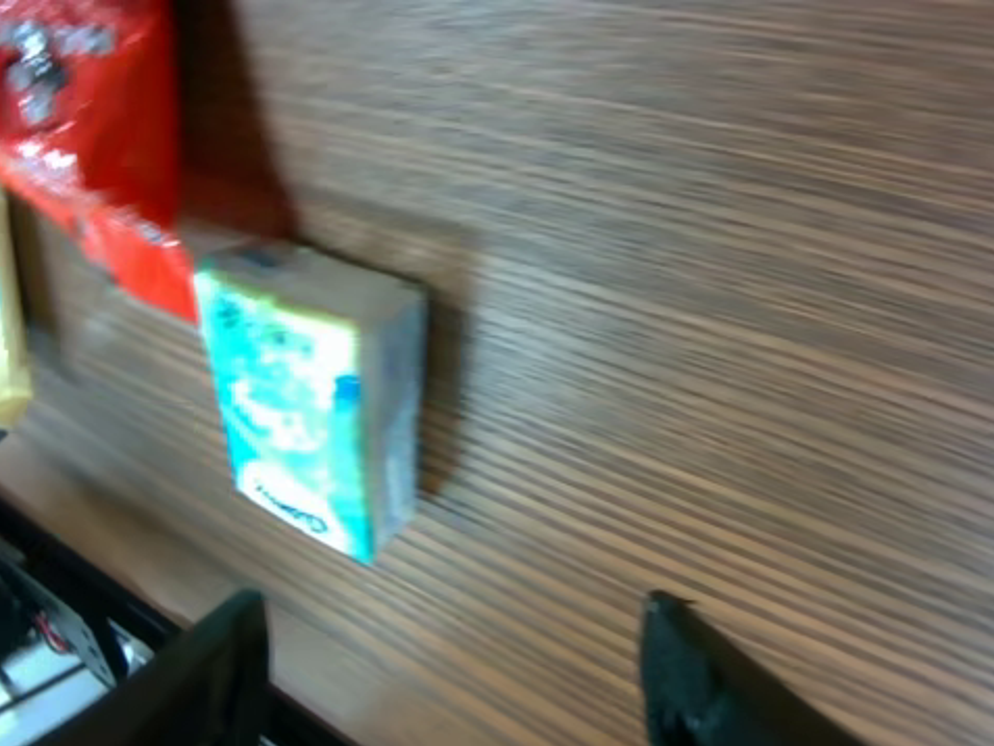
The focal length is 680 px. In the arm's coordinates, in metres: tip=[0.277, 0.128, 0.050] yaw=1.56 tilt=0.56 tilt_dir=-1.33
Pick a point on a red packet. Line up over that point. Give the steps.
Red packet: pixel (51, 73)
Where the gripper would land: (614, 402)
Gap right in the picture ≈ -0.124 m
Gap up in the picture ≈ 0.058 m
Picture right, in the arm's axes = (cos(yaw), sin(yaw)) = (cos(1.56), sin(1.56)) = (0.011, 1.000)
Picture up, in the arm's axes = (-sin(yaw), cos(yaw)) = (-1.000, 0.011)
Move = gap right · picture right + gap up · picture up = -0.124 · (0.011, 1.000) + 0.058 · (-1.000, 0.011) = (-0.059, -0.123) m
Goal = tip + move = (0.277, 0.128) + (-0.059, -0.123) = (0.218, 0.005) m
Distance to move = √((-0.059)² + (-0.123)²) = 0.136 m
Lined up before moving (within 0.02 m)? 0.136 ≥ 0.02, so no
